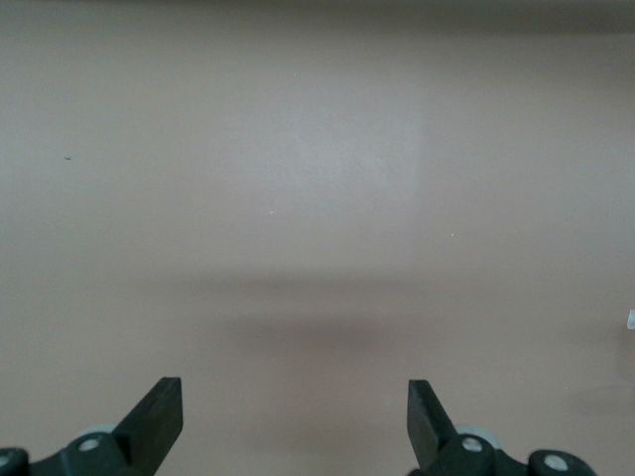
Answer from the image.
The point at 316,61 has a depth from the camera of 56.6 centimetres.
The camera sees the point at 278,156 at a depth of 57.8 centimetres.
Along the camera's viewing axis, the point at 259,108 is 57.2 centimetres out.
distance from the point at 388,171 to the point at 419,285 is roughly 18.1 centimetres
From the viewpoint of this photo, the point at 593,259 is 59.0 centimetres away.
The point at 388,171 sits 58.0 centimetres from the camera.
